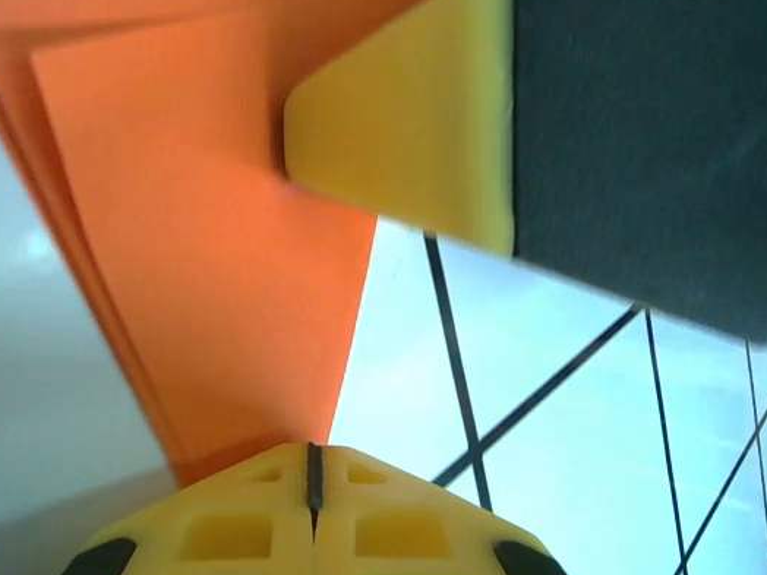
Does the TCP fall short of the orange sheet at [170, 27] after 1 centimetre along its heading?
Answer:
yes
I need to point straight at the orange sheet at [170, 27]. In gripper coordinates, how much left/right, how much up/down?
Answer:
left: 0.8 inches, then up: 2.6 inches
